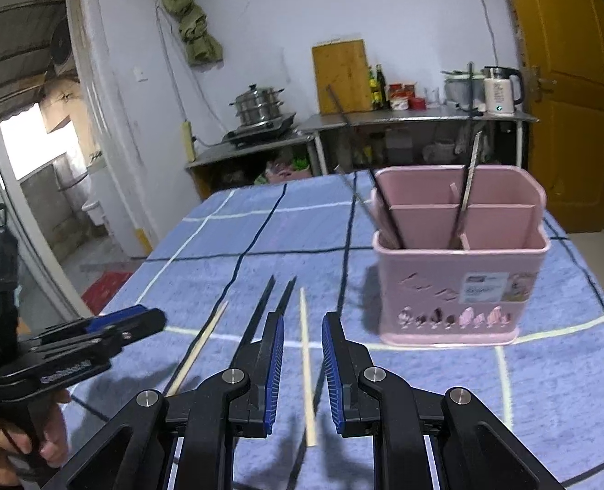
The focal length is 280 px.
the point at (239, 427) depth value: 63 mm
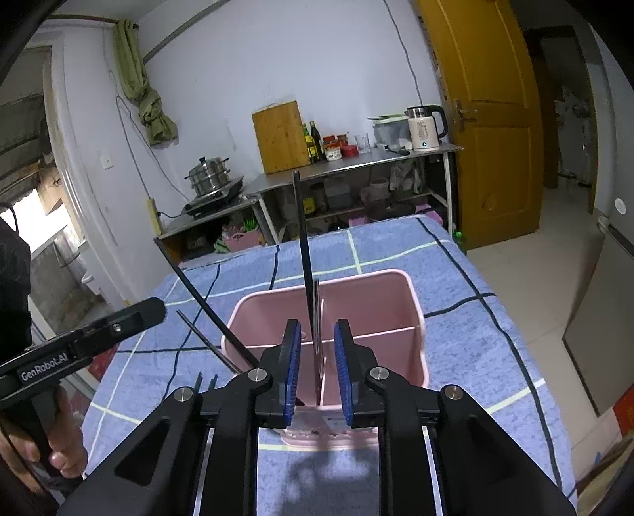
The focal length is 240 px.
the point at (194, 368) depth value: 337 mm
